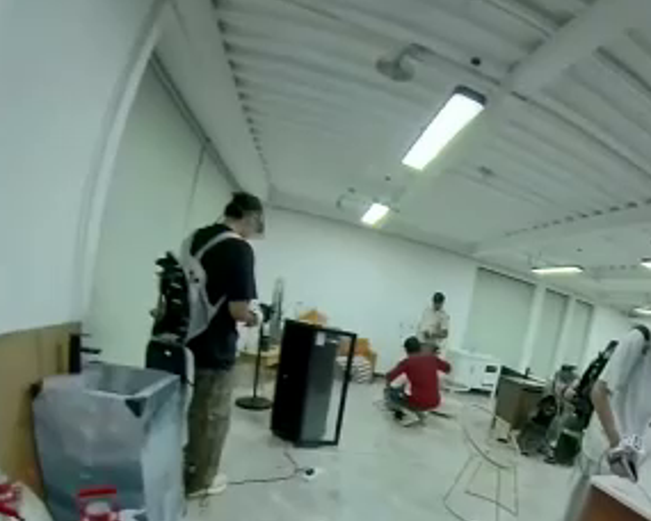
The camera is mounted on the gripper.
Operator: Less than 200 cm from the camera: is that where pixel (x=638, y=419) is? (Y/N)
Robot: Y.
